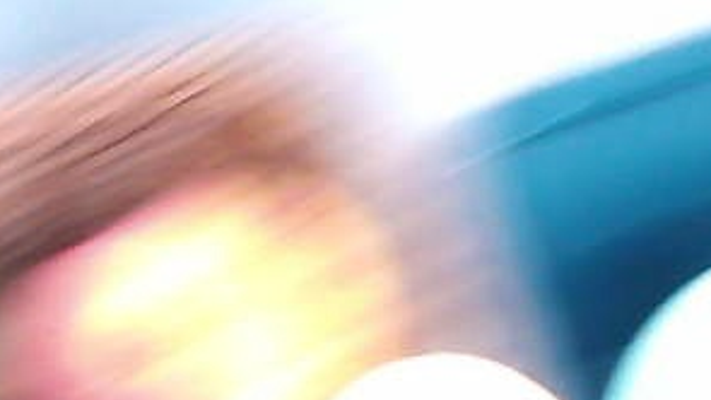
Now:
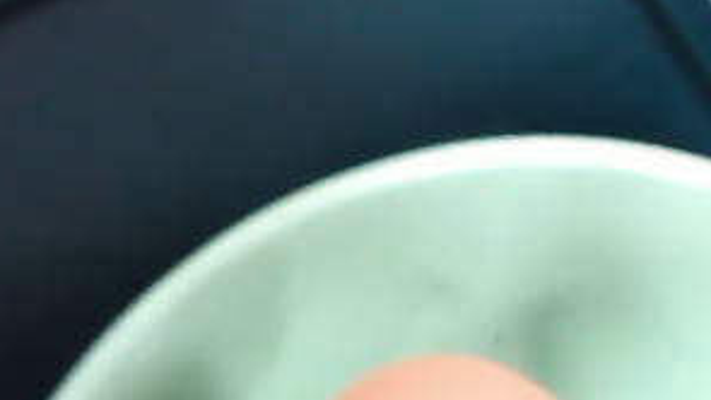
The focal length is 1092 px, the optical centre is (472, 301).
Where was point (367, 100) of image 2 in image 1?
out of view
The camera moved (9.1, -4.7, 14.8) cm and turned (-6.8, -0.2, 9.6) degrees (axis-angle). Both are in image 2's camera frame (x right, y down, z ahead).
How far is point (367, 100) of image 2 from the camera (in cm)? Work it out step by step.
Same point in image 1: out of view, so can't triangulate
Estimated depth ≈ 19.4 cm
